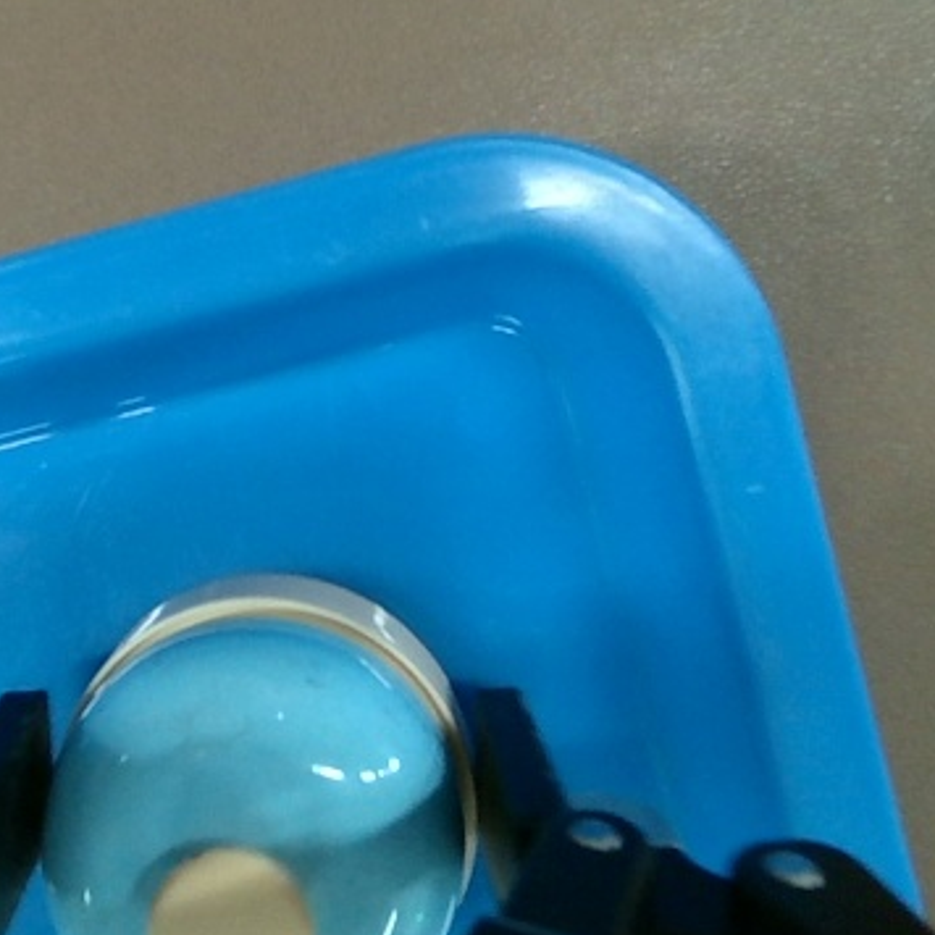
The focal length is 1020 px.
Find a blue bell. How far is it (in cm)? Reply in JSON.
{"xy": [269, 762], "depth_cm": 12.7}
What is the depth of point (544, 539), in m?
0.156
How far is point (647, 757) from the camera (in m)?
0.155
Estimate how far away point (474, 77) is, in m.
0.159
